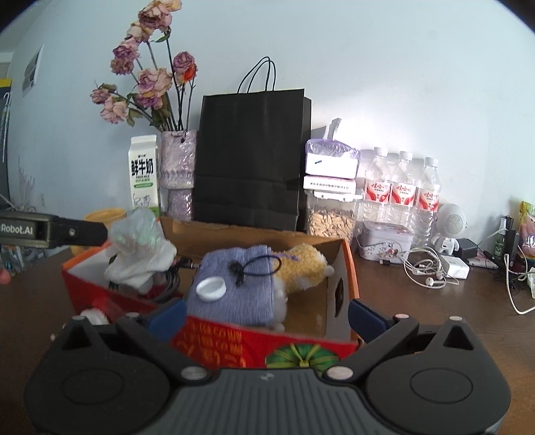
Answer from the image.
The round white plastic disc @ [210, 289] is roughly 2.9 cm across.
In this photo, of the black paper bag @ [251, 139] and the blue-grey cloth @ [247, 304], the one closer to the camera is the blue-grey cloth.
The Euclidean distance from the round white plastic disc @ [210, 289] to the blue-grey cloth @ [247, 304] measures 4.5 cm.
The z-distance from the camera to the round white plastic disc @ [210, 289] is 24.0 cm.
